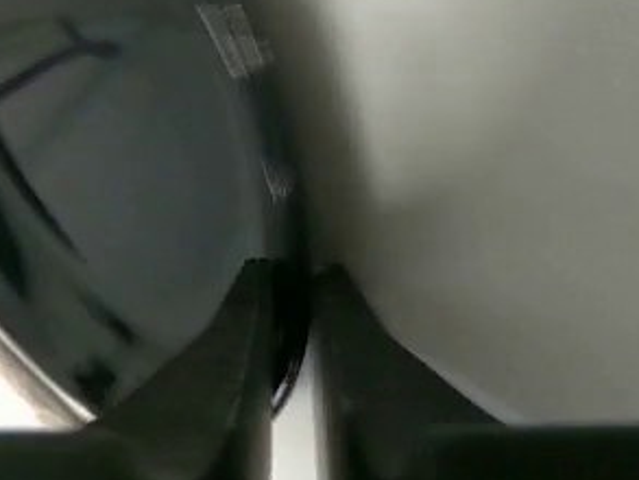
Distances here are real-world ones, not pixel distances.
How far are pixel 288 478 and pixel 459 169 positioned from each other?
9.9cm

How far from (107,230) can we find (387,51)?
0.089 metres

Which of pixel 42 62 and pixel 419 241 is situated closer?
pixel 419 241

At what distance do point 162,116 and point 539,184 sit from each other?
0.071 metres

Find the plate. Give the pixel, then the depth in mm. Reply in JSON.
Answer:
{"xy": [35, 79], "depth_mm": 171}

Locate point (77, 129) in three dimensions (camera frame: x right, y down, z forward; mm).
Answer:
(-49, -22, 170)

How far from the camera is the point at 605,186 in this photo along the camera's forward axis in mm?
102

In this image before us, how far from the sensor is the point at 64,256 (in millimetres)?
199

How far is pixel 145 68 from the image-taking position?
0.145m

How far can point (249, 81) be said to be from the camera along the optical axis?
12.8 centimetres

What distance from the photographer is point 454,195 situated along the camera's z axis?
0.118 m

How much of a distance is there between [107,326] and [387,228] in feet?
0.304

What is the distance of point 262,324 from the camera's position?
0.113 m

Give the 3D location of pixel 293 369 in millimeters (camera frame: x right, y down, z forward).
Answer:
(-5, 22, 153)

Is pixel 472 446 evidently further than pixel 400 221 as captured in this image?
No

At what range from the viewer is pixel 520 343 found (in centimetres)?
12.4

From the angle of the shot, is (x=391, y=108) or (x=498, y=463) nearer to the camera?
(x=498, y=463)

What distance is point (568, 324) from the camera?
0.381ft
